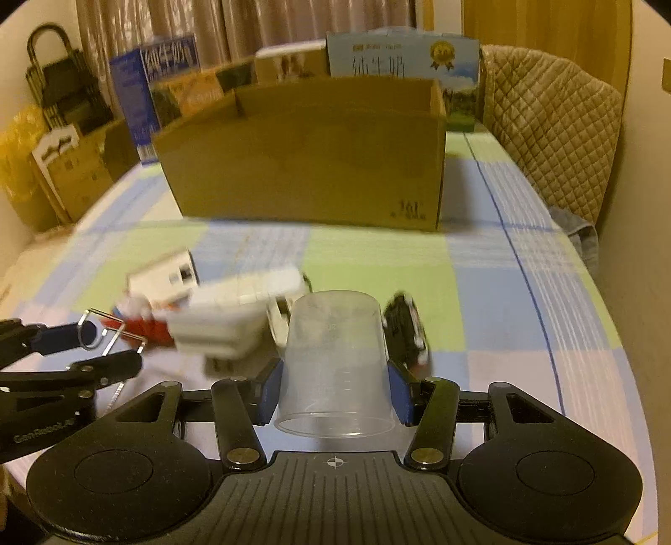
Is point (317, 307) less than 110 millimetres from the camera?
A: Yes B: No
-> B
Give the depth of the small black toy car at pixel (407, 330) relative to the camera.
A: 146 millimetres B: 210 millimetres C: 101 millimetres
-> B
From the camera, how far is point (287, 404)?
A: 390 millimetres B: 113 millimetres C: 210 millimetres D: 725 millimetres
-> B
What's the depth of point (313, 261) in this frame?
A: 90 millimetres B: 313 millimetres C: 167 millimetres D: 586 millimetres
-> B
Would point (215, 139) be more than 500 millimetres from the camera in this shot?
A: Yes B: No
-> B
